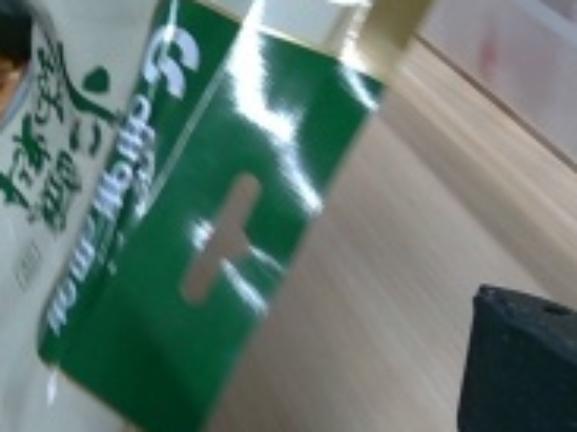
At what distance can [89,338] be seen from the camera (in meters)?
0.118

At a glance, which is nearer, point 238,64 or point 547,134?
point 238,64

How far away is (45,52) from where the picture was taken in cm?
16.2

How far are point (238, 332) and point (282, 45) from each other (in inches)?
1.85

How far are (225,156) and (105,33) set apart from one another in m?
0.048

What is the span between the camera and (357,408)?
177 millimetres

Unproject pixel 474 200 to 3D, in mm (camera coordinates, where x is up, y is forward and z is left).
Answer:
(4, 215, -53)

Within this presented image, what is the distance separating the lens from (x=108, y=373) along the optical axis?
0.379 ft

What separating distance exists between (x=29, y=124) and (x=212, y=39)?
68mm

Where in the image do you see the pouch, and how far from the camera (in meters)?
(203, 238), 0.114 meters

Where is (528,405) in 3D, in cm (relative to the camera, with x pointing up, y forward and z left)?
(-2.3, 8.9, -2.9)

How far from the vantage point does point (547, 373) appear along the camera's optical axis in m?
0.086

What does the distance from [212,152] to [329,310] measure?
0.307 feet

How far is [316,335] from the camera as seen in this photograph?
19.3 cm

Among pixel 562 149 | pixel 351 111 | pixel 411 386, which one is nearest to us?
pixel 351 111

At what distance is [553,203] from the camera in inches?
8.23

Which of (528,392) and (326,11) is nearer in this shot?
(528,392)

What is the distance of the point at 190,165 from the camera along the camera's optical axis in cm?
11.7
